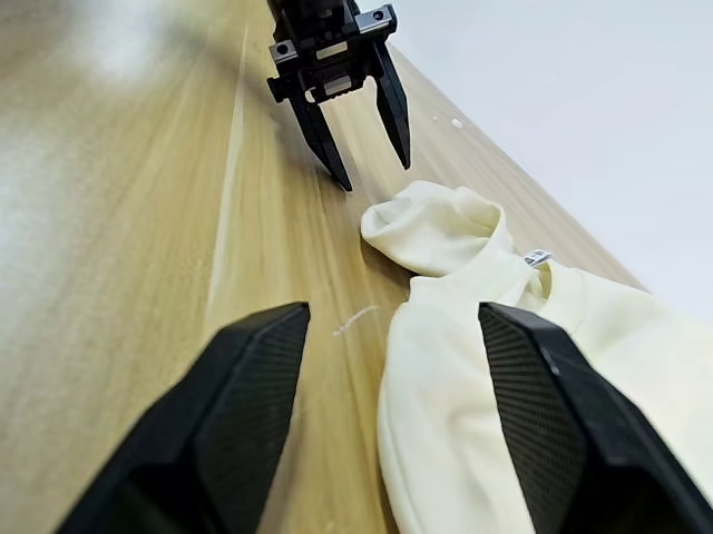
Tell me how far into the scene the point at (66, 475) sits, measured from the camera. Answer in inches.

3.1

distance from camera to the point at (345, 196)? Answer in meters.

0.253

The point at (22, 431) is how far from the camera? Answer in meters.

0.080

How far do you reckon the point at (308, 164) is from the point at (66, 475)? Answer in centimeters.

22.4

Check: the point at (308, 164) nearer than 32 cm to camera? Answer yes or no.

yes

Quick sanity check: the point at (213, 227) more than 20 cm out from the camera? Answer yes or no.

no

